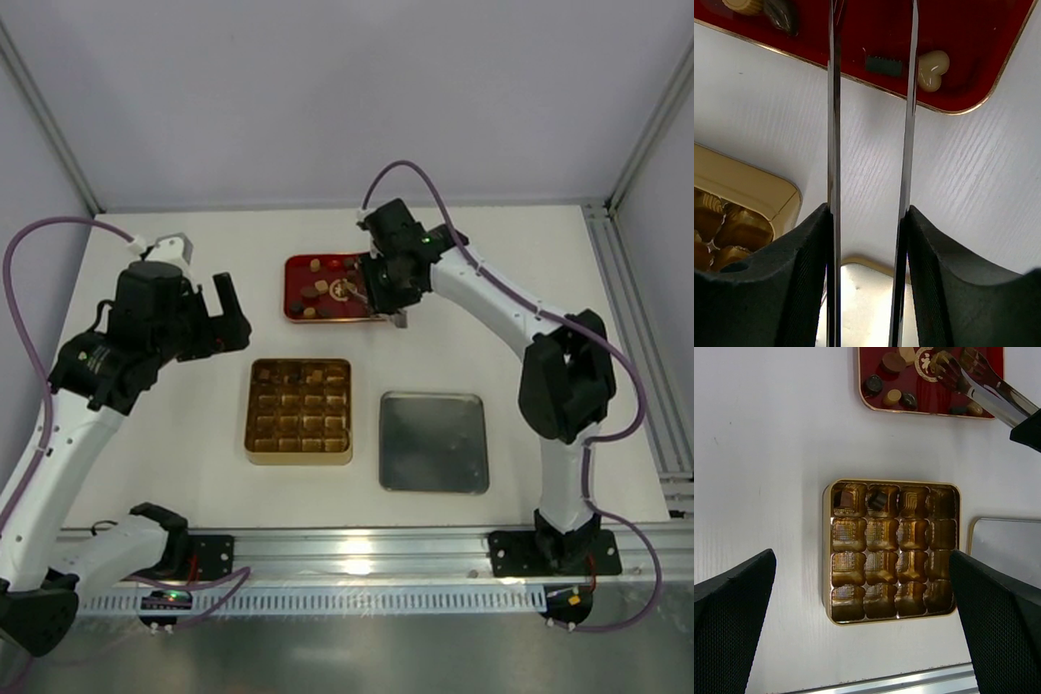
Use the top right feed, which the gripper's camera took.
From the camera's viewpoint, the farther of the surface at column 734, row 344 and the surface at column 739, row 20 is the surface at column 739, row 20.
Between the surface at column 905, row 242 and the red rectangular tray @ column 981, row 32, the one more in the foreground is the surface at column 905, row 242.
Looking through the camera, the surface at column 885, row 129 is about 243 millimetres away.
